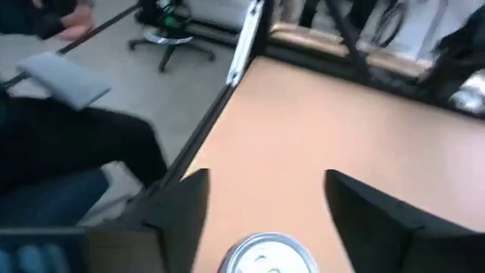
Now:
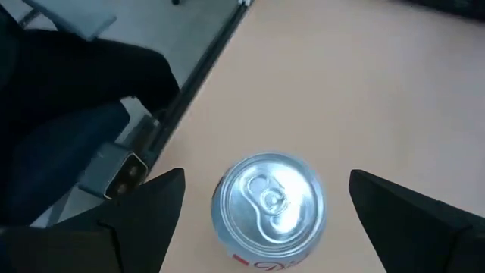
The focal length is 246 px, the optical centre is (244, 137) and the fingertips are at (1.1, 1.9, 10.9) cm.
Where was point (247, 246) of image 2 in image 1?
out of view
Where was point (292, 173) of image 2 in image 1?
[287, 251]
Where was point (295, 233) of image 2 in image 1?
out of view
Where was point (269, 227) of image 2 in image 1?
out of view
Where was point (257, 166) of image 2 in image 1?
[257, 246]
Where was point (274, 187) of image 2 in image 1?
[273, 266]
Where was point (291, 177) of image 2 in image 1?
[287, 257]
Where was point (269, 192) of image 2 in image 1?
[269, 272]
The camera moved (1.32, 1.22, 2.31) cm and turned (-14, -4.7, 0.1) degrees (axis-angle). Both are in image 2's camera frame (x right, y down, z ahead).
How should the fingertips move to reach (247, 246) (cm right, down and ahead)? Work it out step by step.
In image 1: out of view, so can't triangulate
Depth by eye ≈ 11.6 cm
Right of the camera = (x - centre x) * depth / focal length = (247 - 244) * 11.6 / 246 = 0.1 cm
Down from the camera = (y - centre y) * depth / focal length = (246 - 137) * 11.6 / 246 = 5.1 cm
Offset = (right, down, depth) - fingertips = (0.1, 5.1, 11.6) - (1.1, 1.9, 10.9) = (-1.0, 3.2, 0.7) cm
If I closed now, would that point be between the fingertips? no
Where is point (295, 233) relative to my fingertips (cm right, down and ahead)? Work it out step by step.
In image 1: out of view, so can't triangulate
Depth by eye ≈ 11.8 cm
Right of the camera = (x - centre x) * depth / focal length = (295 - 244) * 11.8 / 246 = 2.4 cm
Down from the camera = (y - centre y) * depth / focal length = (233 - 137) * 11.8 / 246 = 4.6 cm
Offset = (right, down, depth) - fingertips = (2.4, 4.6, 11.8) - (1.1, 1.9, 10.9) = (1.3, 2.7, 0.9) cm
If I closed now, would that point be between the fingertips? no
